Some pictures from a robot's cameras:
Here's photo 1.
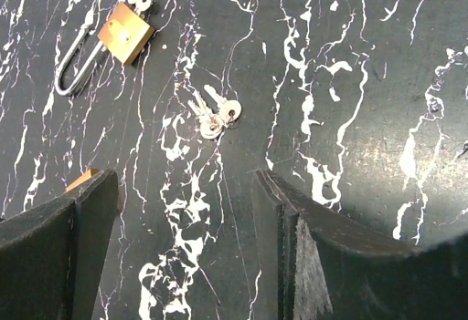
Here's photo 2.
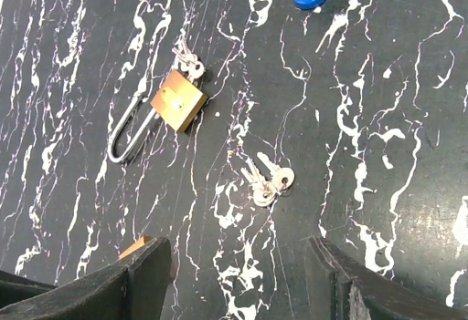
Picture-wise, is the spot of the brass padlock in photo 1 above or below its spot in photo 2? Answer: above
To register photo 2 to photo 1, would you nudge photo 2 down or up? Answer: up
